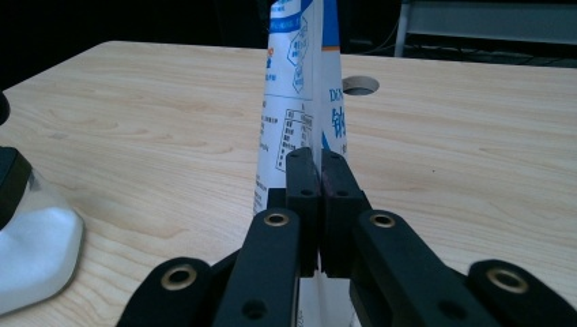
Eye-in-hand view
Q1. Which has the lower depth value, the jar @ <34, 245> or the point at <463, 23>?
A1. the jar @ <34, 245>

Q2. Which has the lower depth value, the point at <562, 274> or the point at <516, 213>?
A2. the point at <562, 274>

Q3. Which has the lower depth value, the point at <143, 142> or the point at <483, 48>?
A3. the point at <143, 142>

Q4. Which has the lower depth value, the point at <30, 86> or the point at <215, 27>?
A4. the point at <30, 86>

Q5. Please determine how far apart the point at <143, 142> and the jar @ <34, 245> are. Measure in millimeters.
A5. 149 millimeters

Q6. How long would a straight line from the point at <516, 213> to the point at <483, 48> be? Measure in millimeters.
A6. 1455 millimeters

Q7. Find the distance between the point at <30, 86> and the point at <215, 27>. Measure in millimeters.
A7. 948 millimeters

